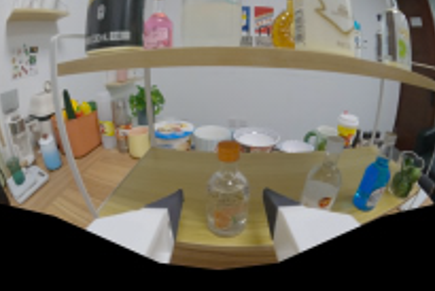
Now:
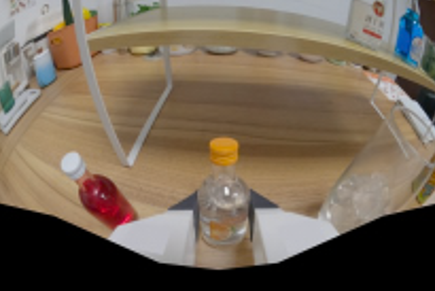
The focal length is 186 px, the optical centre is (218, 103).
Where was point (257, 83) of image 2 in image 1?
hidden
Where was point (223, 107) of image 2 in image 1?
hidden
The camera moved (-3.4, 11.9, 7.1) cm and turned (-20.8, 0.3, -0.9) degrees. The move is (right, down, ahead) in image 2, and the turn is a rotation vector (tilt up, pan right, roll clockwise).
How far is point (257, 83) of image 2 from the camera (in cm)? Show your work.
Match in image 1: hidden, so can't triangulate
Depth by eye ≈ 38.8 cm
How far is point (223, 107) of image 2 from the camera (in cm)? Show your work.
Match in image 1: hidden, so can't triangulate
Depth by eye ≈ 31.2 cm
